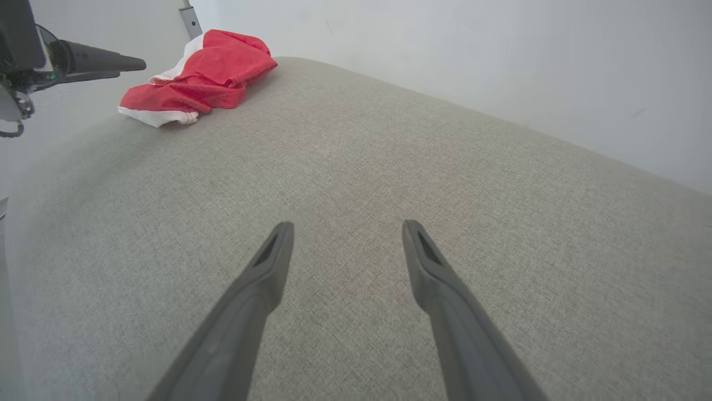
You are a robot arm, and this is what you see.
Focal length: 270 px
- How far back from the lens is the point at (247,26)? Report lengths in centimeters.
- The depth is 81 centimetres.
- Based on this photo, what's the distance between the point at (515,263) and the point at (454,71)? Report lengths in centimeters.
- Around 42 centimetres, point to point.
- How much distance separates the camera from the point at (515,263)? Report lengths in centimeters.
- I'd estimate 17 centimetres.
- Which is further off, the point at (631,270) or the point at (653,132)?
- The point at (653,132) is farther.
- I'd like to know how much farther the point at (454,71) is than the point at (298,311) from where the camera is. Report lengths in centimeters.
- About 30 centimetres further away.
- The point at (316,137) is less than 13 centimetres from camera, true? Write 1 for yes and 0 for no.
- 0
